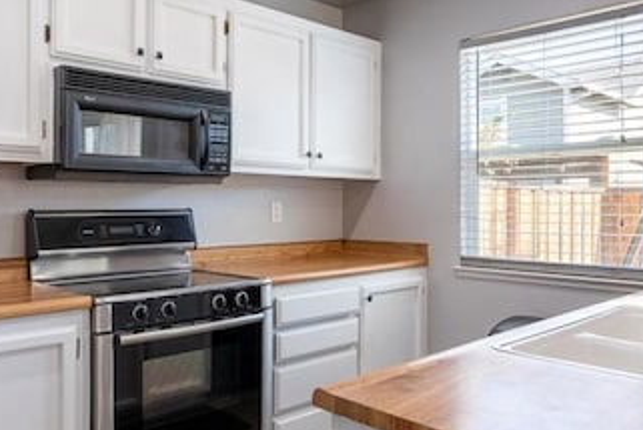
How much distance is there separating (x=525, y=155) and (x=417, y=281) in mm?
851

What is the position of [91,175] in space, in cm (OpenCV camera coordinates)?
(-94, -16, 237)

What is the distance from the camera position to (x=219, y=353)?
2.31 meters

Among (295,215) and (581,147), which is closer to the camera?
(581,147)

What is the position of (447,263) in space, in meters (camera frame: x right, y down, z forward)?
(0.66, 0.25, 3.26)

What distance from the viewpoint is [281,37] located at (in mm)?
2937

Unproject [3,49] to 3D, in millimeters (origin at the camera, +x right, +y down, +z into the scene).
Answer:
(-1110, -579, 1996)

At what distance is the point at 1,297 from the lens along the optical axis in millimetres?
1891

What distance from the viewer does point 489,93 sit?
3120 mm

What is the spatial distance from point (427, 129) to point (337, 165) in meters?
0.53

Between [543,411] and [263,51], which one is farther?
[263,51]

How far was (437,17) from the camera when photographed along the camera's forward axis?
10.7 ft

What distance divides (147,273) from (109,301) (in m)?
0.69

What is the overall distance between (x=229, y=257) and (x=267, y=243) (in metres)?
0.30

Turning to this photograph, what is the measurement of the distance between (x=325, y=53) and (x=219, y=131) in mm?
885

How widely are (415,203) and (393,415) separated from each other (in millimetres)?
2543

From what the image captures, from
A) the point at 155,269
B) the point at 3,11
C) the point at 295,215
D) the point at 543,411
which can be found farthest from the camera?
the point at 295,215

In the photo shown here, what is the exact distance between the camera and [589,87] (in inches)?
110

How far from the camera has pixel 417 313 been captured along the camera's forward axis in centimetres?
328

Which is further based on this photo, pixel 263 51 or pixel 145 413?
pixel 263 51

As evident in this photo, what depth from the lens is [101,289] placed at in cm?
213

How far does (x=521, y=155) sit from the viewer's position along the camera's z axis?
9.89 ft

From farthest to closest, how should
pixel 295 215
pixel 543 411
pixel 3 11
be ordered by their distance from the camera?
pixel 295 215 > pixel 3 11 > pixel 543 411
